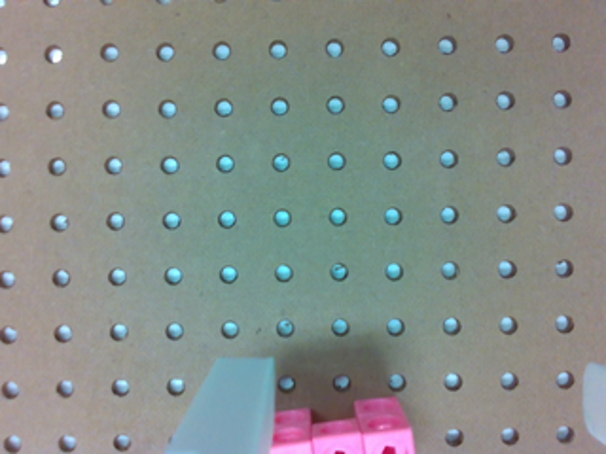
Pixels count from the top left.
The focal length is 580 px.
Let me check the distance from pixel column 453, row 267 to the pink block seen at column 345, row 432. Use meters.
Just about 0.089 m.
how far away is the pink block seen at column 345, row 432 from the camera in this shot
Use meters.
It's roughly 0.229 m from the lens.
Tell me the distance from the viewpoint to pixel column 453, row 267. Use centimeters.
26.6 cm, roughly.
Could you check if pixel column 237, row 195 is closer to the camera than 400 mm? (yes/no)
Yes.
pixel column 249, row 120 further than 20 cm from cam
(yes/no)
Yes.
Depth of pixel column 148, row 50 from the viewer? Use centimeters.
26.2 cm.
